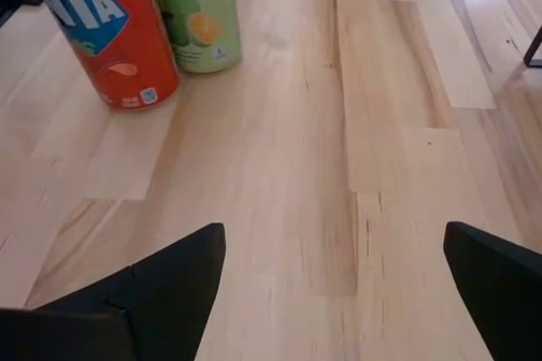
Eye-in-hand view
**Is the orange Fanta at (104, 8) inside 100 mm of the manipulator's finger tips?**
No.

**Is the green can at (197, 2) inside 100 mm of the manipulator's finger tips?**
No.

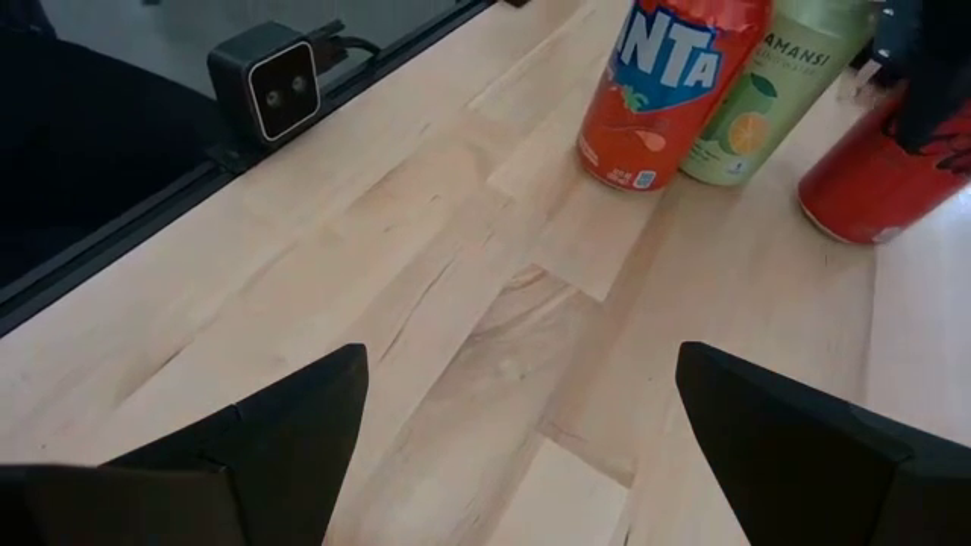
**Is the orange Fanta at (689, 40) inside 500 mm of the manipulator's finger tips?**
Yes.

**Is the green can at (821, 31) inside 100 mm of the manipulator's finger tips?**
No.

